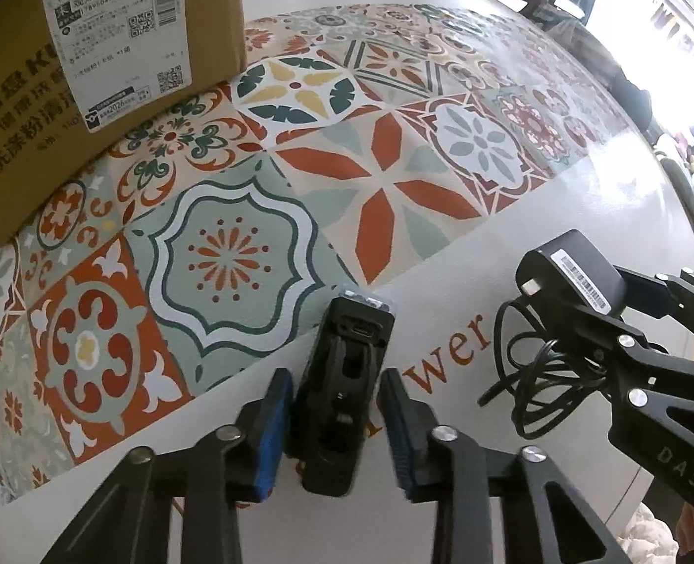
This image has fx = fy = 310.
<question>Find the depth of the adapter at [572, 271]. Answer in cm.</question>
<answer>About 10.9 centimetres.</answer>
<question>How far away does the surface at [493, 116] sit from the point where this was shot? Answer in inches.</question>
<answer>About 8.0 inches.</answer>
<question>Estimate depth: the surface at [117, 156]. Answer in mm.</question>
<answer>About 146 millimetres.</answer>
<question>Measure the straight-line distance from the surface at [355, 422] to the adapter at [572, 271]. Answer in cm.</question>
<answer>About 11.2 centimetres.</answer>
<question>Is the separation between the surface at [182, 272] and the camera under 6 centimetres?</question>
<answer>No.</answer>
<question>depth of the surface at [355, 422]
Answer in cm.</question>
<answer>About 9.5 centimetres.</answer>
